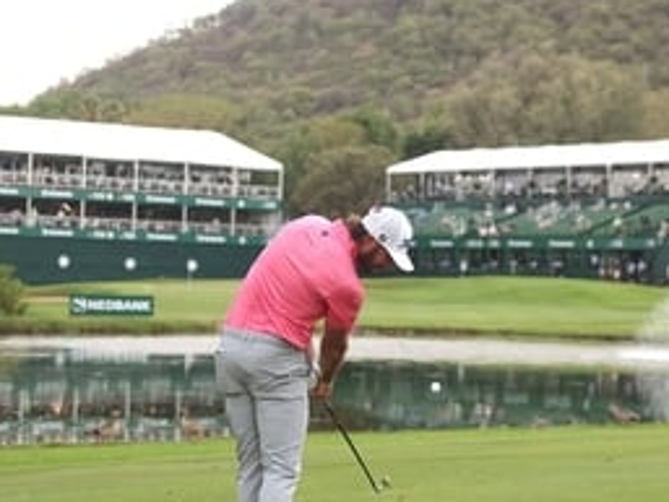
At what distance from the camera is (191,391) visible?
39541mm

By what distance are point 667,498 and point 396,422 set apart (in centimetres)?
1767

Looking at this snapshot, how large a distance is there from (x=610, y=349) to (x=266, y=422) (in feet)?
162

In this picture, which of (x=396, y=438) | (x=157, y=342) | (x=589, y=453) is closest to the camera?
(x=589, y=453)

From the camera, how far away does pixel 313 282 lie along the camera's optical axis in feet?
34.5

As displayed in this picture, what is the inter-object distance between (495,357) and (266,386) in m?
43.6

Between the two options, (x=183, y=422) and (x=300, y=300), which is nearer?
(x=300, y=300)

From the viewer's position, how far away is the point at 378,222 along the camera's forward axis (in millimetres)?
10631

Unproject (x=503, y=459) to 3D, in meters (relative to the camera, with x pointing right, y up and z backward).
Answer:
(1.66, -2.04, -20.53)

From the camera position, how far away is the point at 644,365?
5102 cm

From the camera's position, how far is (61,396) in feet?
124

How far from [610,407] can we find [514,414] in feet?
8.09

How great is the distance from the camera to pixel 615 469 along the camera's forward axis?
1868 centimetres

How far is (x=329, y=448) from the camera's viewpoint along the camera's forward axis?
2440cm

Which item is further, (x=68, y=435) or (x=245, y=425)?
(x=68, y=435)

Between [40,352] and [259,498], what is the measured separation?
41802mm

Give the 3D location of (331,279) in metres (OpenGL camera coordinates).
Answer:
(-0.01, -0.14, -10.50)

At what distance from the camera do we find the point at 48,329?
2468 inches

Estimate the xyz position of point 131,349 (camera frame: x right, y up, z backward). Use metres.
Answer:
(-5.19, -2.53, -54.23)

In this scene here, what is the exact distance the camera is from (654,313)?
7801cm

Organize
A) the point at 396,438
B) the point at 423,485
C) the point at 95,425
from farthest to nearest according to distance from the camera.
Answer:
the point at 95,425, the point at 396,438, the point at 423,485

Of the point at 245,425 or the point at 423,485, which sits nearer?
the point at 245,425

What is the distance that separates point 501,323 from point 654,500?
5690 cm
